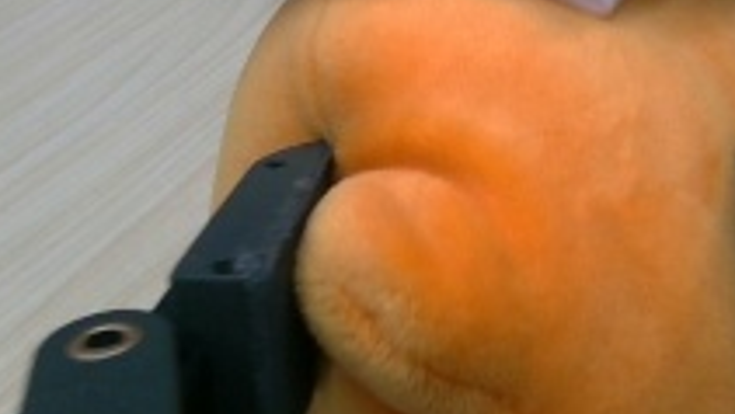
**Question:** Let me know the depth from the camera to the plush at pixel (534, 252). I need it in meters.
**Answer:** 0.077 m

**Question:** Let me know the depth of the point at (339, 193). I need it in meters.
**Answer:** 0.079 m

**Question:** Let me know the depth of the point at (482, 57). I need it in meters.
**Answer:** 0.093 m

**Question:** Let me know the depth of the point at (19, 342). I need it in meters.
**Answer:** 0.232 m

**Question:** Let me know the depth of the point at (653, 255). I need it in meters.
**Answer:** 0.079 m

